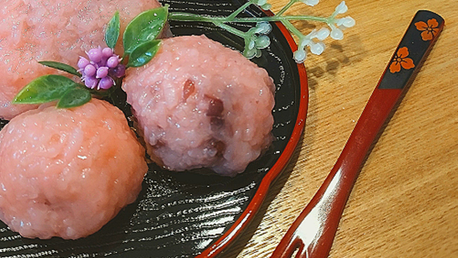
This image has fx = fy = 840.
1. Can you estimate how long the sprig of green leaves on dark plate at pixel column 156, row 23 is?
Around 13.2 centimeters
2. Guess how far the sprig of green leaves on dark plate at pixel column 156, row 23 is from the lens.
Around 31.7 centimeters
